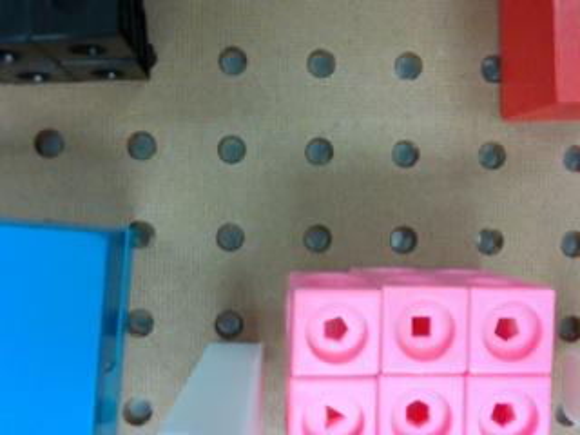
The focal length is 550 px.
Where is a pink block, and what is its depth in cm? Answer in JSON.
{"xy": [325, 405], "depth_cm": 12.3}
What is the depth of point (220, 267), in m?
0.16
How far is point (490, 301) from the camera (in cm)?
12.4
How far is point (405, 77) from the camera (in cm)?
16.4
